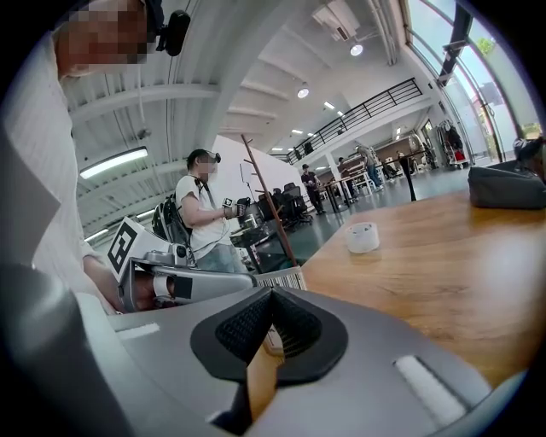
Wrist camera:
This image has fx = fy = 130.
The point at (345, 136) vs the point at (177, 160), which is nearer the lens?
the point at (177, 160)

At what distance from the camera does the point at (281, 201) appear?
10 feet

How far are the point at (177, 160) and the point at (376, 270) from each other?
12 feet

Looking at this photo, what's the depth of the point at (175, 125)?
5 feet

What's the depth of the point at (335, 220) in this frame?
8 feet

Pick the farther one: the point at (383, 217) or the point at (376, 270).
the point at (383, 217)

